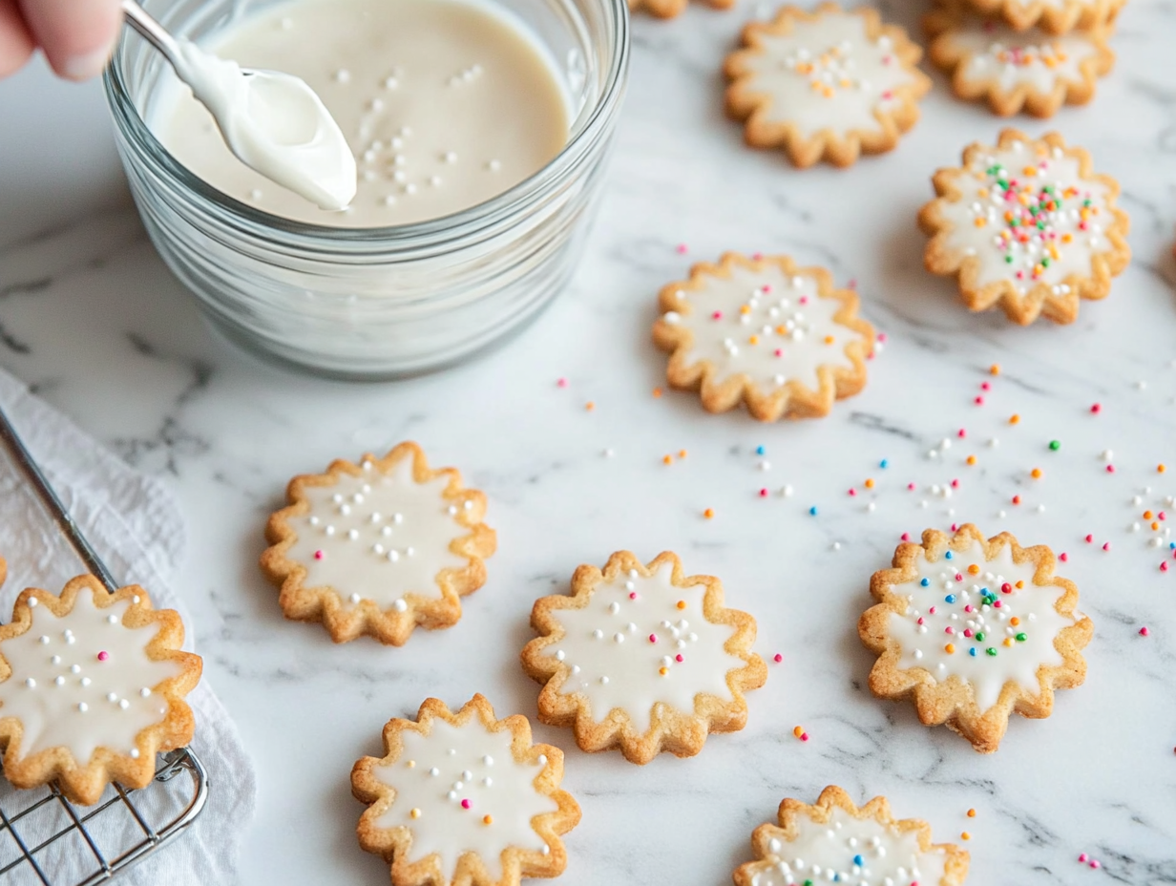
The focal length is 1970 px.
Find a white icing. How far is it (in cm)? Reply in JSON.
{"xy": [640, 657], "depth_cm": 46.8}
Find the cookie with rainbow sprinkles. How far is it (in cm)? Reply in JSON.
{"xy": [975, 632], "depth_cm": 47.1}
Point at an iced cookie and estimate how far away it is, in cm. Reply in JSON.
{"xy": [642, 659], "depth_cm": 46.8}
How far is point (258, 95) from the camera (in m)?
0.450
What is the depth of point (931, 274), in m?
0.533
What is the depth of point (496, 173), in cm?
49.2
